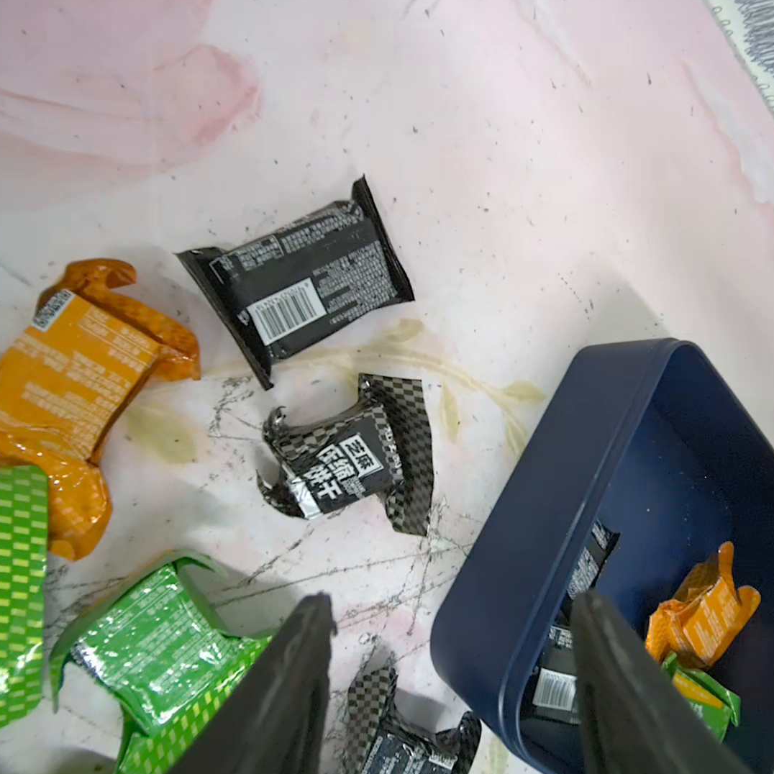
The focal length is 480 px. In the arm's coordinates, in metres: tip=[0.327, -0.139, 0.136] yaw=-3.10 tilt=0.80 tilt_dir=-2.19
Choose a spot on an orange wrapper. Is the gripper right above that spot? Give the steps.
Orange wrapper: at (38, 411)
Spot straight below the gripper: (295, 519)
Gap right in the image ≈ -0.080 m
Gap up in the image ≈ 0.040 m
Image right, in the arm's axes = (cos(yaw), sin(yaw)) = (cos(-3.10), sin(-3.10)) = (-0.999, -0.042)
Image up, in the arm's axes = (-sin(yaw), cos(yaw)) = (0.042, -0.999)
Move = gap right * image right + gap up * image up = -0.080 * (-0.999, -0.042) + 0.040 * (0.042, -0.999) = (0.082, -0.037) m
Goal = tip + move = (0.327, -0.139) + (0.082, -0.037) = (0.409, -0.176) m
Distance to move = sqrt(0.082^2 + (-0.037)^2) = 0.090 m
Lined up (within 0.02 m)? 0.090 >= 0.02, so no
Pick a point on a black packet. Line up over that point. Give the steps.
Black packet: at (292, 285)
Spot straight below the gripper: (295, 519)
Gap right in the image ≈ -0.009 m
Gap up in the image ≈ 0.084 m
Image right, in the arm's axes = (cos(yaw), sin(yaw)) = (cos(-3.10), sin(-3.10)) = (-0.999, -0.042)
Image up, in the arm's axes = (-sin(yaw), cos(yaw)) = (0.042, -0.999)
Move = gap right * image right + gap up * image up = -0.009 * (-0.999, -0.042) + 0.084 * (0.042, -0.999) = (0.013, -0.084) m
Goal = tip + move = (0.327, -0.139) + (0.013, -0.084) = (0.340, -0.223) m
Distance to move = sqrt(0.013^2 + (-0.084)^2) = 0.085 m
Lined up before the move (within 0.02 m)? 0.085 >= 0.02, so no
